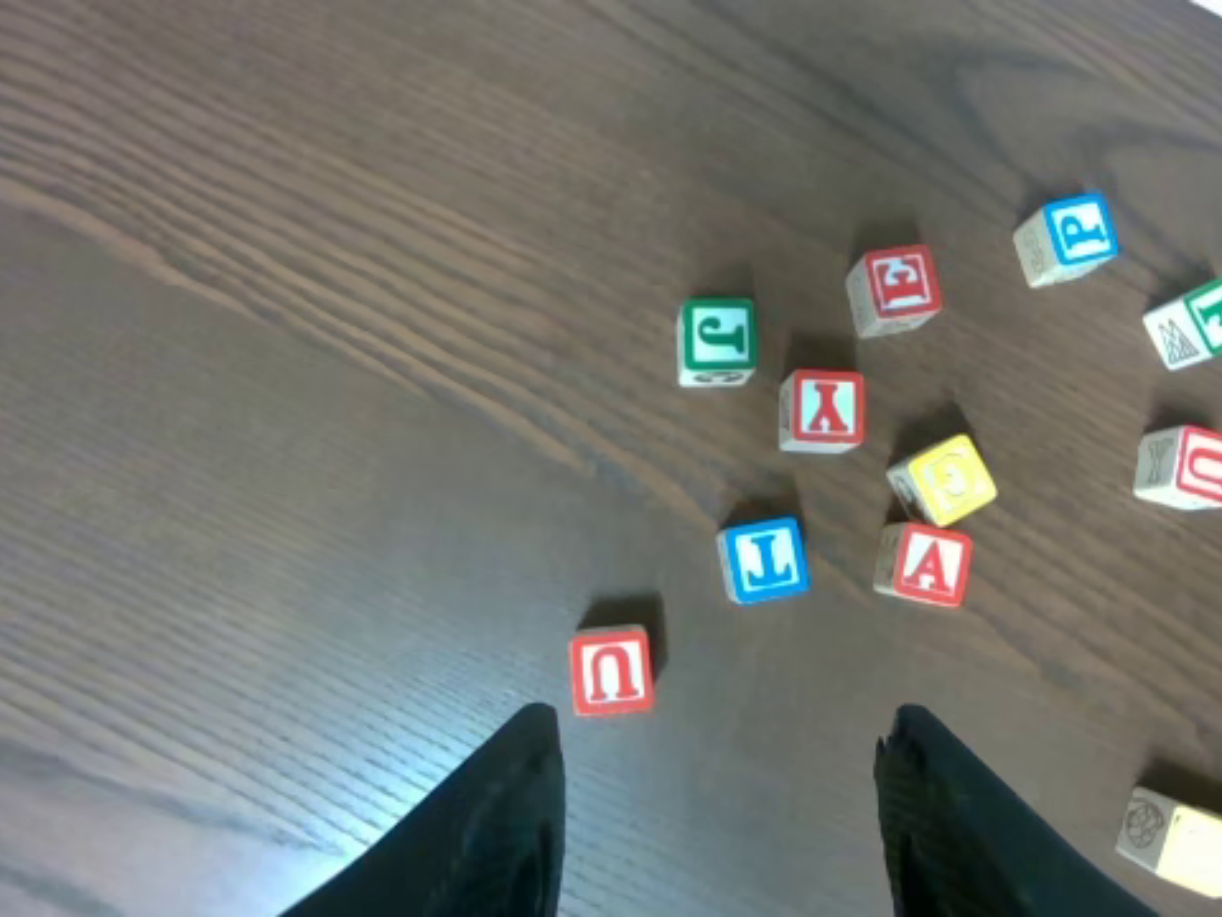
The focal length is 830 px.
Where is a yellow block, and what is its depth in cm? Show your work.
Position in the image: (950, 472)
Edges: (935, 446), (969, 514)
Apparent size = √((969 - 935)² + (514 - 446)²) = 76 px
Actual size ≈ 3.2 cm
Distance = focal length · actual size / apparent size = 830 · 3.2 / 76 = 34.9 cm
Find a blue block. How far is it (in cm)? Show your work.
Position in the image: (765, 548)
Edges: (756, 522), (771, 600)
Apparent size = √((771 - 756)² + (600 - 522)²) = 79 px
Actual size ≈ 3.2 cm
Distance = focal length · actual size / apparent size = 830 · 3.2 / 79 = 33.6 cm
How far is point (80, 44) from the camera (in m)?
0.356
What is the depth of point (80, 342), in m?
0.341
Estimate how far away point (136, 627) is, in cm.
33.1
